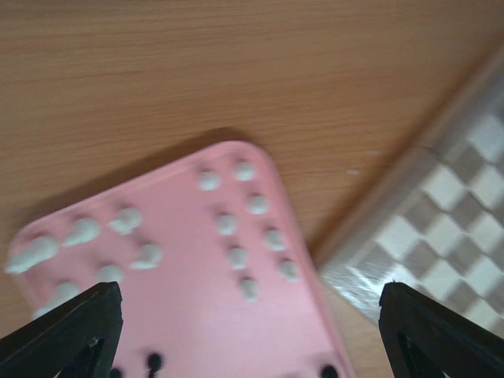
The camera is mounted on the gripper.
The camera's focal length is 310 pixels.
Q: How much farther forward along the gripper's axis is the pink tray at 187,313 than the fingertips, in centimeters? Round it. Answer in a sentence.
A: Moving straight along its axis, the tool tip reaches the level of the pink tray at 187,313 after 13 cm.
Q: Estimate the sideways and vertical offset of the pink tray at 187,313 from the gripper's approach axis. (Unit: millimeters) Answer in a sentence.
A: To center the pink tray at 187,313 on the tool axis, the gripper moves 57 mm left and 144 mm down.
